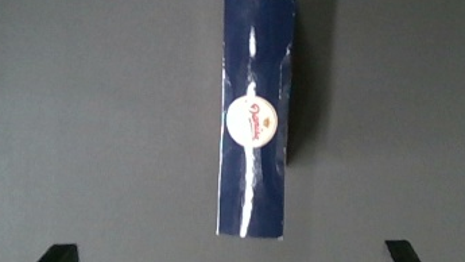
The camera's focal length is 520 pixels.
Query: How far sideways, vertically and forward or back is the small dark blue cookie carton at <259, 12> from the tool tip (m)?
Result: Right 0.010 m, up 0.065 m, forward 0.128 m
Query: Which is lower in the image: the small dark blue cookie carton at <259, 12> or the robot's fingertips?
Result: The robot's fingertips
